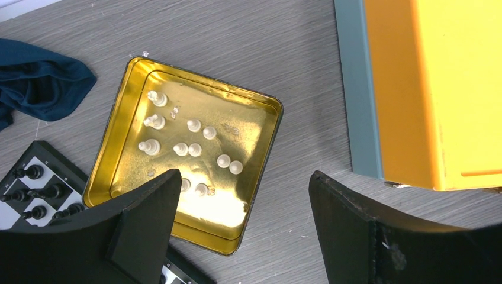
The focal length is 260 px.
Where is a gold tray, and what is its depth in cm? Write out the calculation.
Position in the image: (241, 112)
Endpoints: (106, 128), (260, 180)
Apparent size = √((260 − 106)² + (180 − 128)²) = 163 px
Actual size ≈ 17.8 cm
Depth = focal length × actual size ÷ apparent size = 260 × 17.8 ÷ 163 = 28.4 cm
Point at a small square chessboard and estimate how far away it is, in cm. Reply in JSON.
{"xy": [63, 176], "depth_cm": 30.1}
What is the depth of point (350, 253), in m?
0.09
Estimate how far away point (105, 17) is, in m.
0.32
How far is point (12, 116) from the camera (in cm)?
32.3
